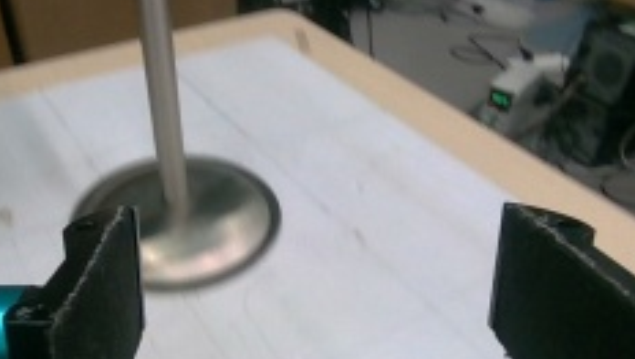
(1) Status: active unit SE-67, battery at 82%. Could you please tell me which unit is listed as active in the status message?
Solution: SE-67
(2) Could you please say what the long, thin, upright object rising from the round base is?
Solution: A metal pole
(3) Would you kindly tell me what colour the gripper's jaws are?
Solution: The gripper's jaws are black.
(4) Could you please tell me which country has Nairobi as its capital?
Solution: Kenya
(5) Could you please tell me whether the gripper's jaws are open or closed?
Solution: Open
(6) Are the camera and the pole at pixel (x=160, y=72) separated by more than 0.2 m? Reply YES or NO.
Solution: YES
